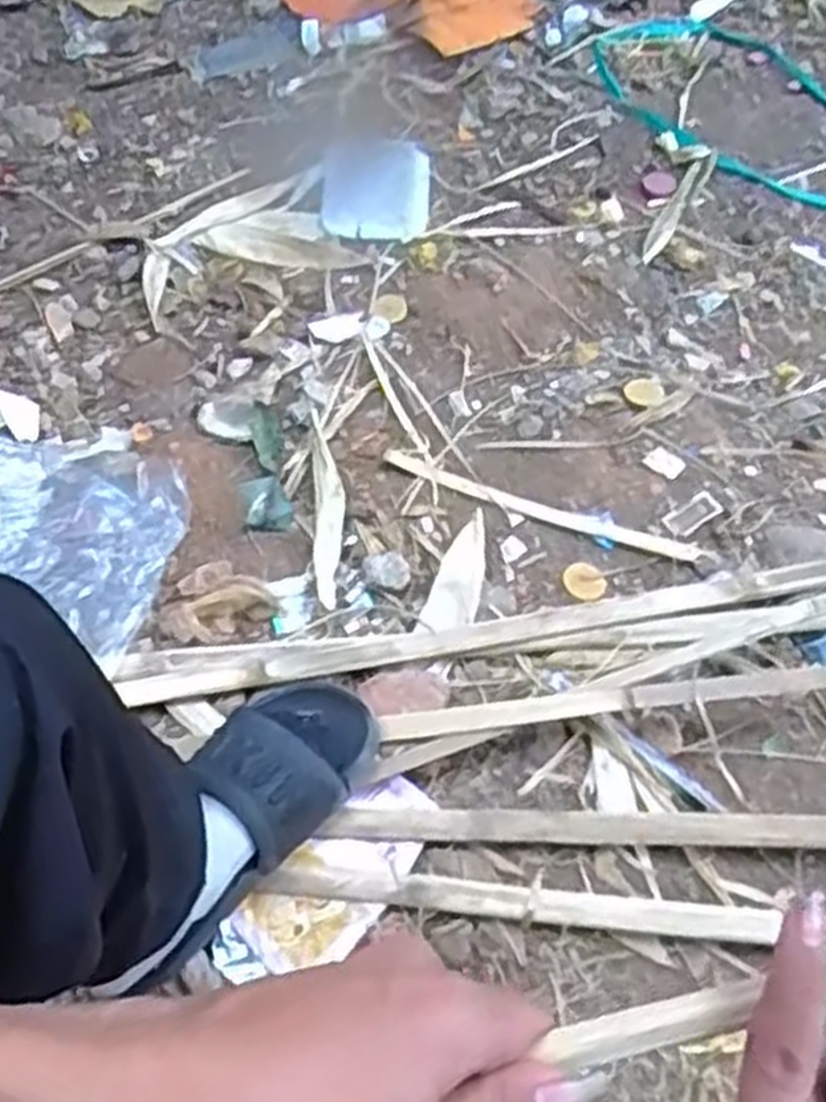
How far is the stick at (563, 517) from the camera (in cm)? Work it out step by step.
Endpoints: (383, 457), (717, 563)
Actual span ~ 33.4 cm
Span in the image = sqrt((717 - 383)**2 + (563 - 457)**2) = 350 px
Focal length ~ 1020 px
Distance from the camera = focal length * actual span / span in the image = 1020 * 33.4 / 350 = 97.3 cm
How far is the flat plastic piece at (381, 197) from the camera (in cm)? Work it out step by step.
Endpoints: (321, 190), (430, 190)
Actual span ~ 13.0 cm
Span in the image = 430 - 321 = 109 px
Distance from the camera = focal length * actual span / span in the image = 1020 * 13.0 / 109 = 121.7 cm
